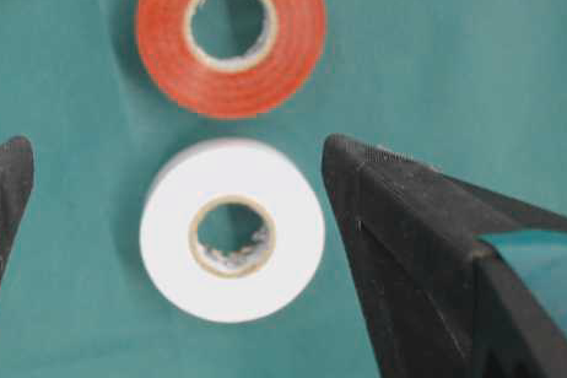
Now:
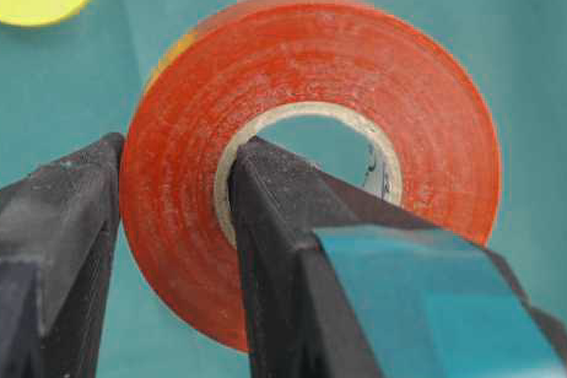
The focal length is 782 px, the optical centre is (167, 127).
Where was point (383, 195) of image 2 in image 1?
moved
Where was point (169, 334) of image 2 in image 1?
[147, 318]
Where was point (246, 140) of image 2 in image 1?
moved
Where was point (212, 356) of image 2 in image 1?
[195, 340]
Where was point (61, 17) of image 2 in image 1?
out of view
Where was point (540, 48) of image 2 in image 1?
out of view
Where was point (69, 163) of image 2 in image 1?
on the gripper
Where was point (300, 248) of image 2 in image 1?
on the gripper
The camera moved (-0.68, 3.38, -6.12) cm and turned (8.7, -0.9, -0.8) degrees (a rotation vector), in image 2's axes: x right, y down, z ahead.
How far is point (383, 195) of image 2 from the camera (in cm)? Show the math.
Match in image 1: it moved, so can't triangulate
Estimated depth ≈ 14.8 cm
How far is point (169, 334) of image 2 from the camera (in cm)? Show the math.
Match in image 1: (147, 318)
Lens distortion: small
With the camera's turn undone = (147, 318) rotated by (-8.7, 0.9, 0.8) degrees = (155, 449)
Disparity in y = 449 − 334 = 115 px
Pixels from centre = 449 − 127 = 322 px
Depth = (focal length × move down − pixels from centre × move ahead) ÷ disparity = (782 × 3.38 − 322 × (-6.12)) ÷ 115 = (2643.16 − (-1970.64)) ÷ 115 = 4613.8 ÷ 115 = 40.1 cm
